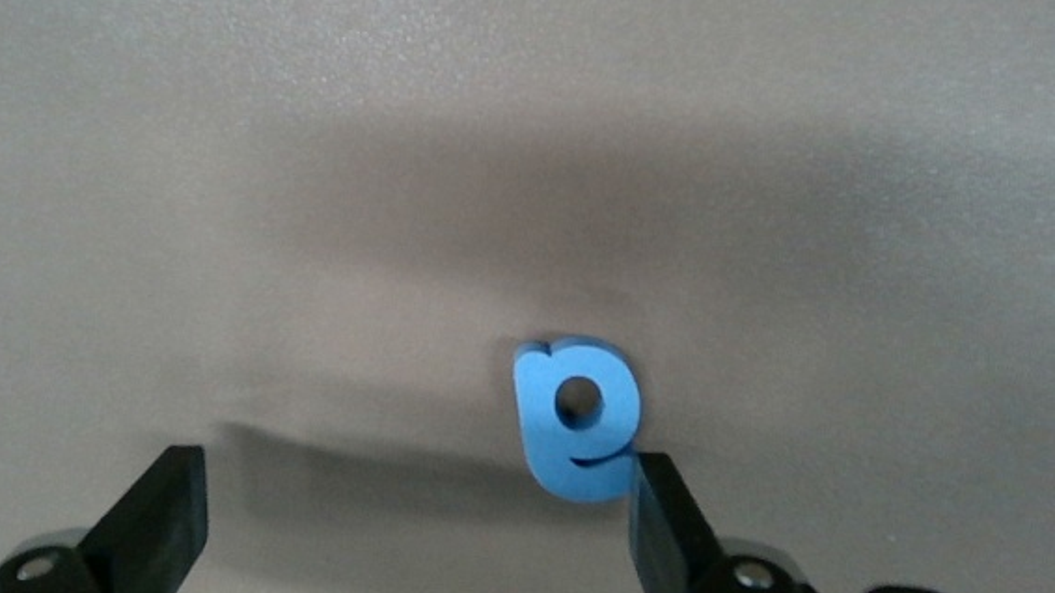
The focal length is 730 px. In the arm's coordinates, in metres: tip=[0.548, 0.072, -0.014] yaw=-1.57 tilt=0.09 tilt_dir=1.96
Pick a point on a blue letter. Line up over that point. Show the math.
Blue letter: pixel (576, 455)
Where the gripper would land: (419, 486)
Error right in the picture: about 0.035 m
Error up in the picture: about 0.015 m
Picture right, in the arm's axes = (cos(yaw), sin(yaw)) = (cos(-1.57), sin(-1.57)) = (0.001, -1.000)
Picture up, in the arm's axes = (-sin(yaw), cos(yaw)) = (1.000, 0.001)
Move = error right * picture right + error up * picture up = 0.035 * (0.001, -1.000) + 0.015 * (1.000, 0.001) = (0.015, -0.035) m
Goal = tip + move = (0.548, 0.072) + (0.015, -0.035) = (0.563, 0.037) m
Length of the move = sqrt(0.015^2 + (-0.035)^2) = 0.038 m
Already lined up (within 0.02 m)? 0.038 >= 0.02, so no
